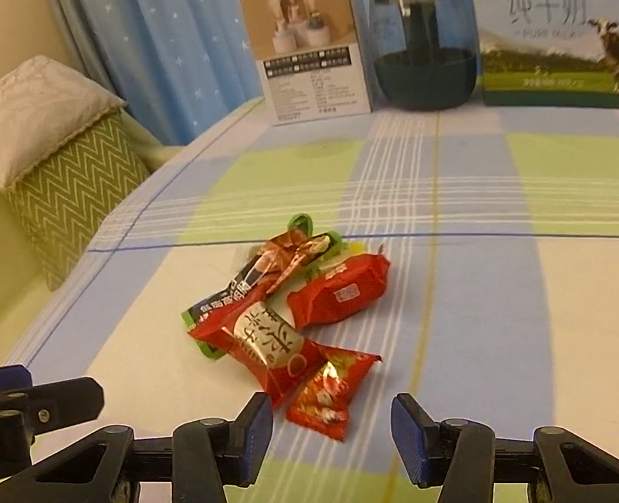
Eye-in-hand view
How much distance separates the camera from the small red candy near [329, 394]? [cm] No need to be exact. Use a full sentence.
In camera coordinates, the small red candy near [329, 394] has a depth of 20 cm.
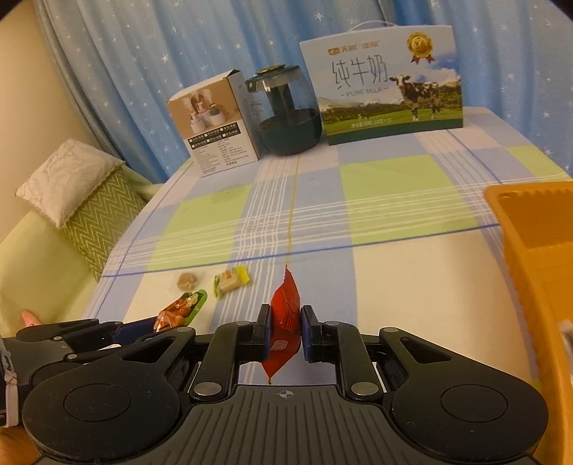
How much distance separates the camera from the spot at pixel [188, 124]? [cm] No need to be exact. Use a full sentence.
In camera coordinates, the spot at pixel [188, 124] has a depth of 46 cm.
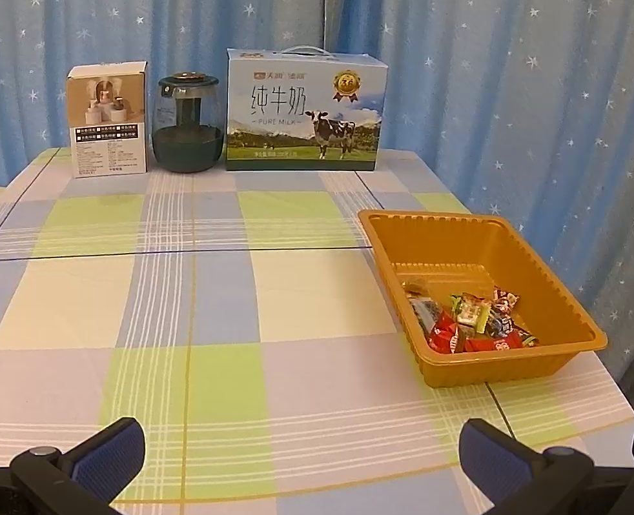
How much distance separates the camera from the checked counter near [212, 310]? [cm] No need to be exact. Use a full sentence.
In camera coordinates, the checked counter near [212, 310] has a depth of 51 cm.
